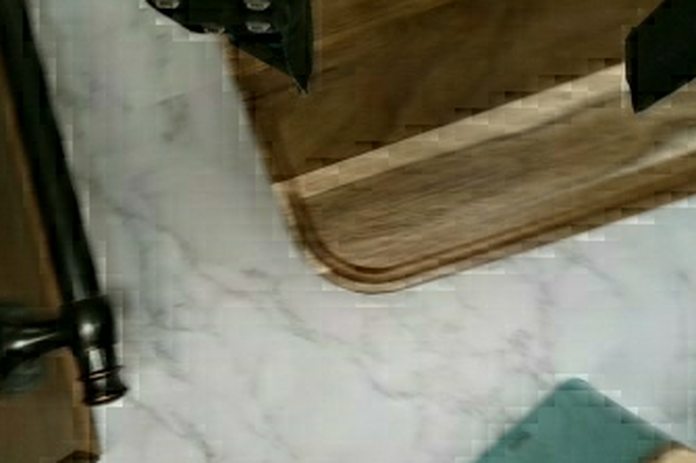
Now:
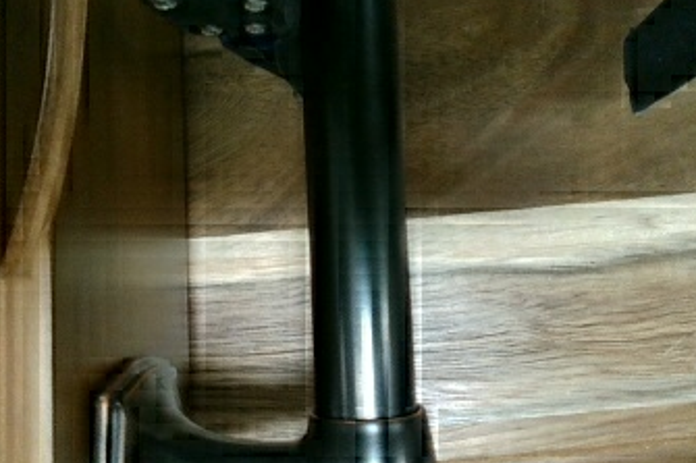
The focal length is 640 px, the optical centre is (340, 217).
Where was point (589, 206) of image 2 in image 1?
[536, 96]
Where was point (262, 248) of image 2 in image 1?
[381, 156]
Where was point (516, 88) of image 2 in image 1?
[486, 47]
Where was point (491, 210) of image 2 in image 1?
[488, 110]
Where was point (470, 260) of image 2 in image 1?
[484, 137]
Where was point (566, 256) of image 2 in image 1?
[530, 123]
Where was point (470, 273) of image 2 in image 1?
[485, 143]
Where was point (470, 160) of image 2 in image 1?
[472, 89]
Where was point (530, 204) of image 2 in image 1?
[507, 102]
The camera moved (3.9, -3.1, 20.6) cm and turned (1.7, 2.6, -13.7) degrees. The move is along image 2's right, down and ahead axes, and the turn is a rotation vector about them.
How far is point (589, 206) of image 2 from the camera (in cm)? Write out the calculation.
Match in image 1: (536, 96)
Lens distortion: small
Corrected for the turn = (536, 96) rotated by (-1.7, -2.6, 13.7) degrees = (524, 162)
Parallax in x = 524 - 589 = -65 px
Pixels from centre = 524 - 340 = 184 px
Depth = (focal length * move right - pixels from centre * move ahead) / parallax = (640 * 3.9 - 184 * 20.6) / (-65) = (2496 - 3790.4) / (-65) = -1294.4 / (-65) = 19.9 cm
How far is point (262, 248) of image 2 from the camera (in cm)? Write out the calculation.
Match in image 1: (381, 156)
Lens distortion: small
Corrected for the turn = (381, 156) rotated by (-1.7, -2.6, 13.7) degrees = (363, 183)
Parallax in x = 363 - 262 = 101 px
Pixels from centre = 363 - 340 = 23 px
Depth = (focal length * move right - pixels from centre * move ahead) / parallax = (640 * 3.9 - 23 * 20.6) / 101 = (2496 - 473.8) / 101 = 2022.2 / 101 = 20.0 cm
